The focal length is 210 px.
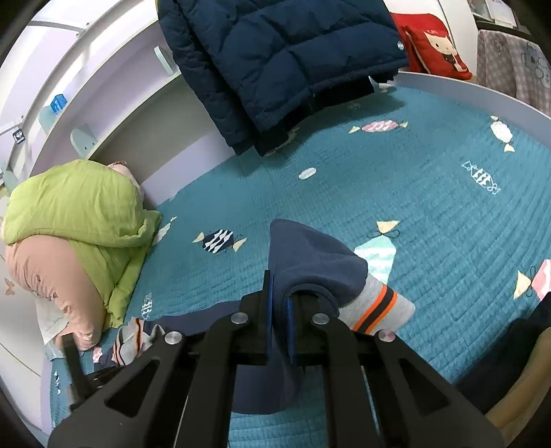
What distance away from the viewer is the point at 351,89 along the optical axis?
0.532 metres

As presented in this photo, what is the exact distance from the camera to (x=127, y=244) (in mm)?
492

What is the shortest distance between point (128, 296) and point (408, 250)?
0.670 metres

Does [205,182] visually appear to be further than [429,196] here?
Yes

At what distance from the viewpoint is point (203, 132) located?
0.768 meters

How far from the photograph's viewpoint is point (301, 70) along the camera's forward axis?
0.436 meters

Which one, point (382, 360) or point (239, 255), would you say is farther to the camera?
point (239, 255)

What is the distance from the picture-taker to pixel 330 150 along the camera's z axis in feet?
1.740

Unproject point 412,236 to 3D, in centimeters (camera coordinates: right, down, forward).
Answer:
(20.0, 1.8, 26.5)

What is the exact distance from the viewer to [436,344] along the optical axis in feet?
0.517

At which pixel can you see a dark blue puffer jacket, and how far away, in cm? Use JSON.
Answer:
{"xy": [282, 59], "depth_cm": 40.2}

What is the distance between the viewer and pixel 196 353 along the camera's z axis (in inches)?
2.49

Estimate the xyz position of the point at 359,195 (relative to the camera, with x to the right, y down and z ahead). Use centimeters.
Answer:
(15.6, -5.3, 37.3)

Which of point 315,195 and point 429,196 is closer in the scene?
point 429,196

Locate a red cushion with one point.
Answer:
(434,41)

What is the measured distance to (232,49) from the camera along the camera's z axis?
0.337 m

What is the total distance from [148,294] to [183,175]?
554mm

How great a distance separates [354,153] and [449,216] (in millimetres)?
287

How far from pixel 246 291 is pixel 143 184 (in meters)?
0.781
